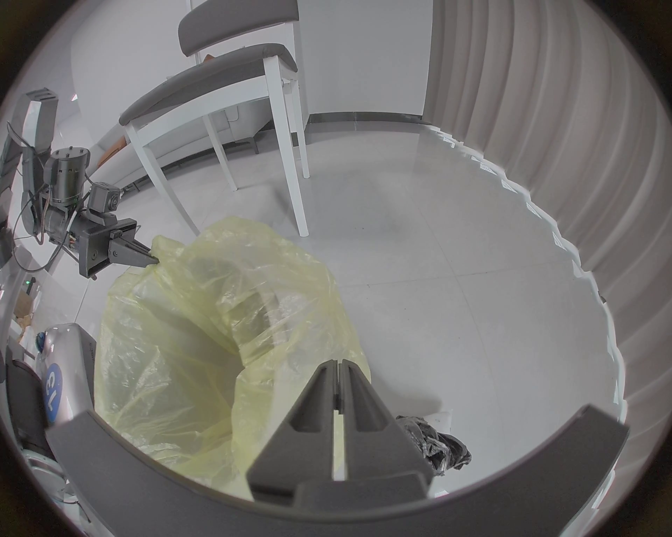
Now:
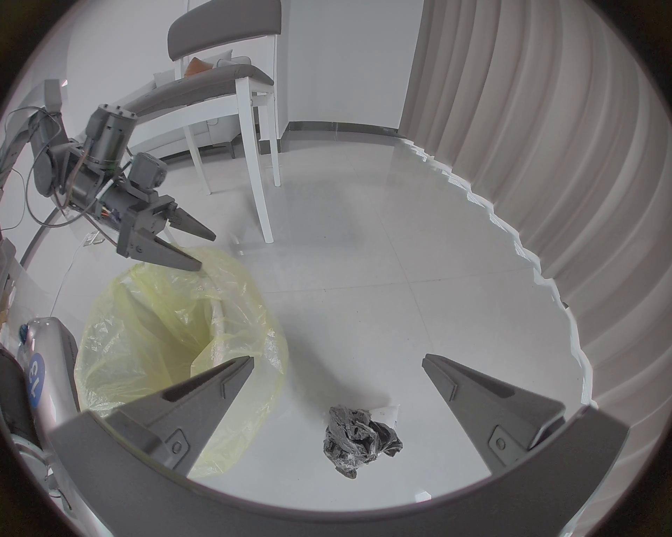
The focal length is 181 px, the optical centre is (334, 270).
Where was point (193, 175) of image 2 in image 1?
[217, 172]
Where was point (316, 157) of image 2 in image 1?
[342, 148]
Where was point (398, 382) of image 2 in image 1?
[450, 385]
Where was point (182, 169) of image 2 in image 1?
[206, 167]
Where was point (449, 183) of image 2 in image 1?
[481, 169]
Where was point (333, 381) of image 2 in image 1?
[383, 386]
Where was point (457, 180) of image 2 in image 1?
[490, 167]
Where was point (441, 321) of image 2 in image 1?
[491, 318]
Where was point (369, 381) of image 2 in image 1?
[421, 385]
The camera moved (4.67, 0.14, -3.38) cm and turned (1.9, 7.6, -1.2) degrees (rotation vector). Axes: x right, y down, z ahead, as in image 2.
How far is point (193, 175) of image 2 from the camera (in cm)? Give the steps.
Match in image 1: (217, 172)
Lens distortion: too large to triangulate
Depth ≈ 84.8 cm
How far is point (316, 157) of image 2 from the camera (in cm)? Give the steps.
Match in image 1: (342, 148)
Lens distortion: too large to triangulate
Depth ≈ 100.0 cm
